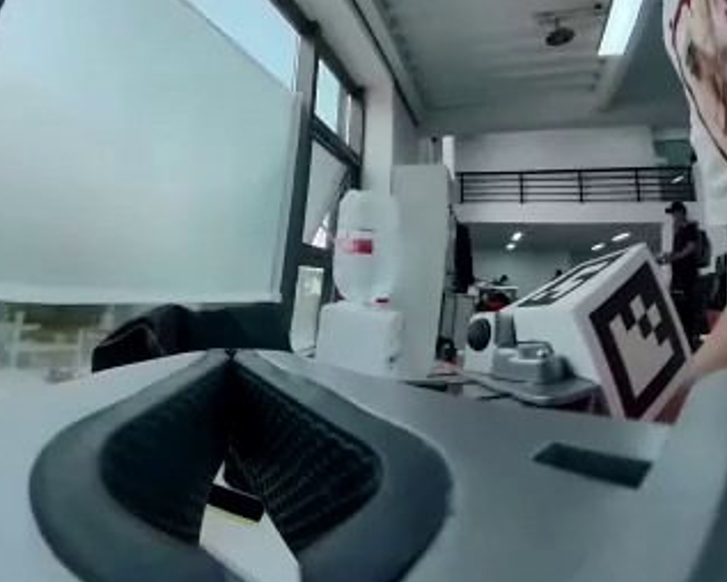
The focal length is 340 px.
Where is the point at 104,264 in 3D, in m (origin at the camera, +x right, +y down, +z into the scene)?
(-0.804, -0.039, 0.901)

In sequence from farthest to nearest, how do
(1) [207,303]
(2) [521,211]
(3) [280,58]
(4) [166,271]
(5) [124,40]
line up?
(2) [521,211] → (3) [280,58] → (1) [207,303] → (4) [166,271] → (5) [124,40]

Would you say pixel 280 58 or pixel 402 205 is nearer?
pixel 280 58

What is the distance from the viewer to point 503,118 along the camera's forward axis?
3.68 m

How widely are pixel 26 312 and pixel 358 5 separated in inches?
99.63

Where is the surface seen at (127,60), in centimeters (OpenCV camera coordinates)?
(-74.4, -74.7, 77.7)

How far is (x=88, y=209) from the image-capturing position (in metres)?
0.80

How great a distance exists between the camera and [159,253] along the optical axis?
1117mm

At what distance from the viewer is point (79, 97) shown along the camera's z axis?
66.0cm

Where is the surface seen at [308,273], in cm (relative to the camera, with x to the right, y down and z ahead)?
(-33.9, -10.2, 222.8)

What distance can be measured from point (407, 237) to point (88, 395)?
8.875ft

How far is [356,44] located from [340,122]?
658 mm

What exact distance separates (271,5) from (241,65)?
620 millimetres

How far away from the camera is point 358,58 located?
2.37m

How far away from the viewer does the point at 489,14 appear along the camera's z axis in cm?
223.9

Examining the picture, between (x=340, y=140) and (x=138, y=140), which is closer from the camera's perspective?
(x=138, y=140)

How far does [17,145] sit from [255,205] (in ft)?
3.89

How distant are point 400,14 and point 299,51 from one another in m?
1.00

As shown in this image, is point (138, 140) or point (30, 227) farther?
point (138, 140)

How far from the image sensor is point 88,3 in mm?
570

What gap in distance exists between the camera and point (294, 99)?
187.4 centimetres

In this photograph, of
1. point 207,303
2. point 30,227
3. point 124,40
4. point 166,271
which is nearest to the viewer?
point 30,227

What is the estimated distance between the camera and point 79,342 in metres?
0.87
